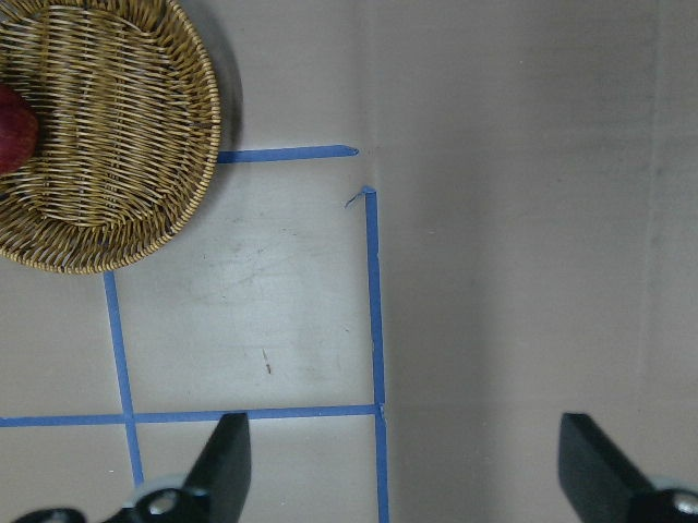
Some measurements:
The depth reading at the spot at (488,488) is 19 in.
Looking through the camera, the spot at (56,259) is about 17 in away.
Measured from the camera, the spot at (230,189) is 17 in away.
